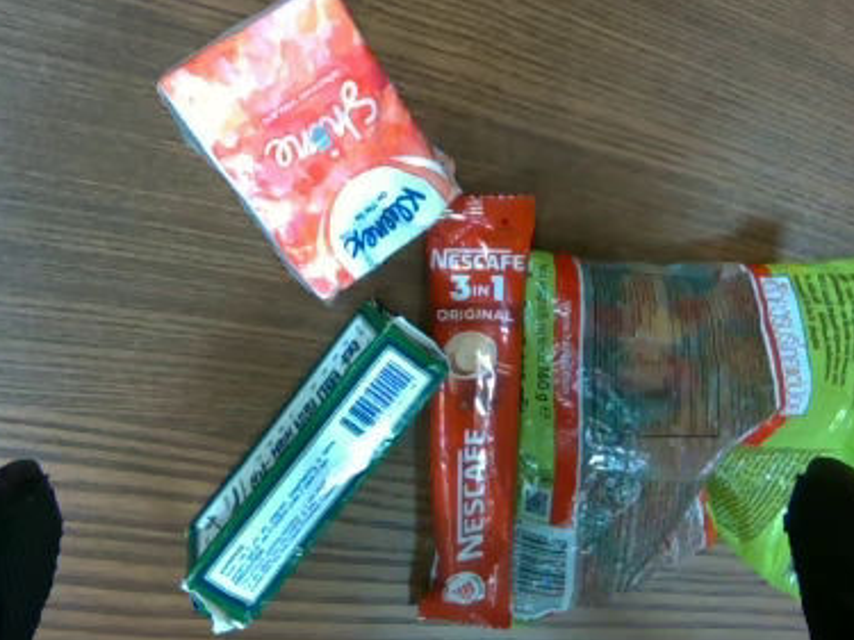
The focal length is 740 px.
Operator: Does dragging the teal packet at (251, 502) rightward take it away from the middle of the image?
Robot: no
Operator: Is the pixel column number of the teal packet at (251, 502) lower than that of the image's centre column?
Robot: yes
